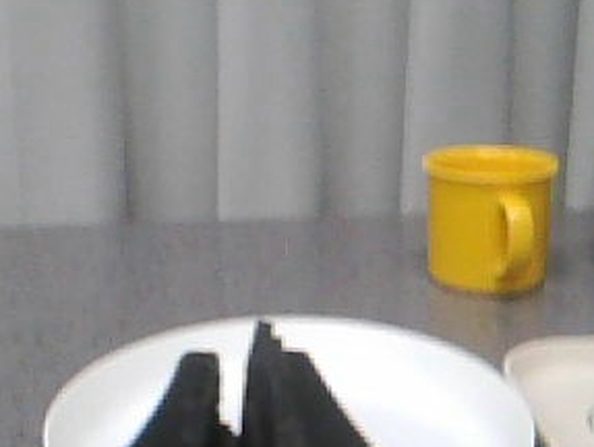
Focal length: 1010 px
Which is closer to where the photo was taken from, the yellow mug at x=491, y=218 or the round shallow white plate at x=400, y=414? the round shallow white plate
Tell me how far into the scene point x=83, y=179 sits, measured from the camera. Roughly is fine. 0.72 m
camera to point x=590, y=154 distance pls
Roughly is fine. 0.74 m
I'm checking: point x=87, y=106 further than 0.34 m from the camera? yes
